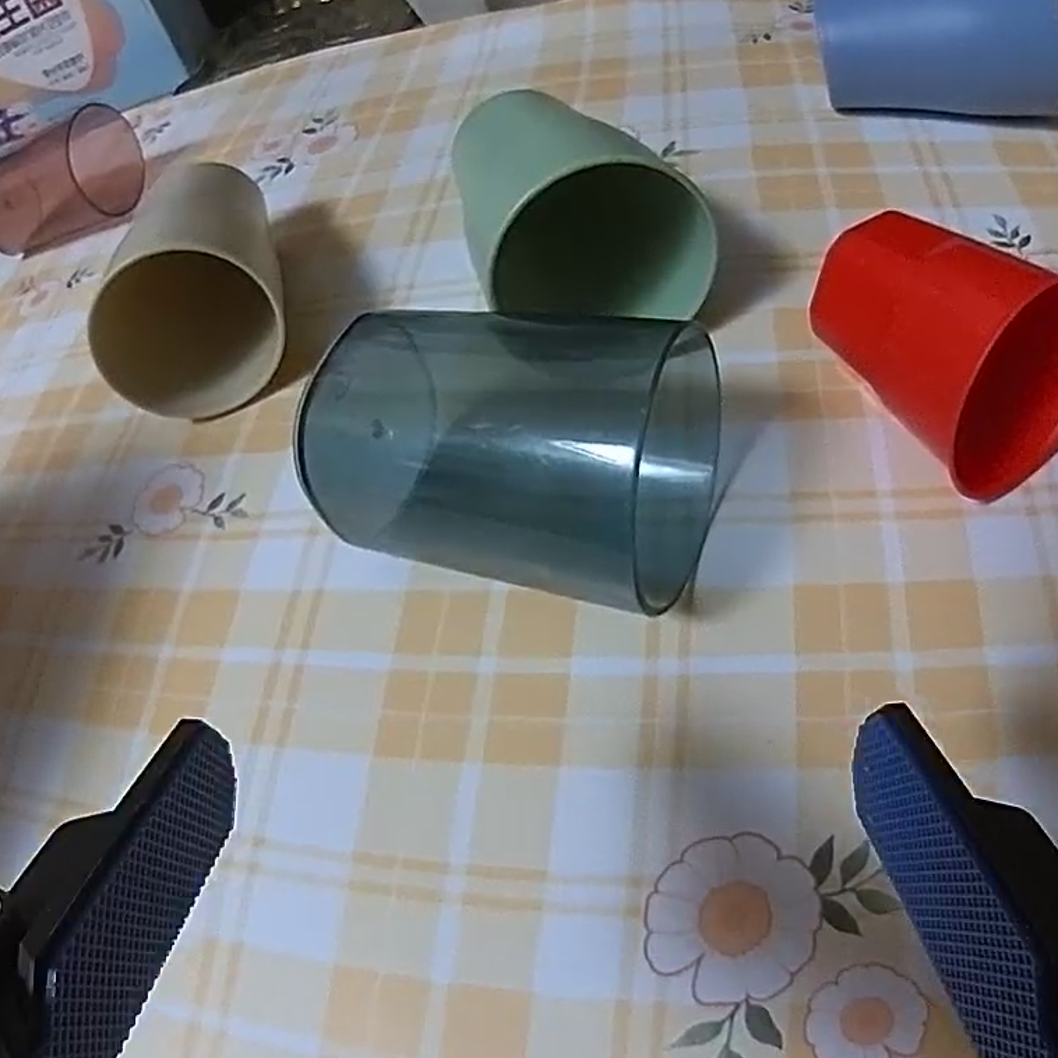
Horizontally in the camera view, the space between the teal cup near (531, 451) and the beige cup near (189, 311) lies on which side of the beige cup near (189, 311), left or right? right
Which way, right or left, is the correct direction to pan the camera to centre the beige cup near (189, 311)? left
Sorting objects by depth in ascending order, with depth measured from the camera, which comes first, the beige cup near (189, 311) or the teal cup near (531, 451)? the teal cup
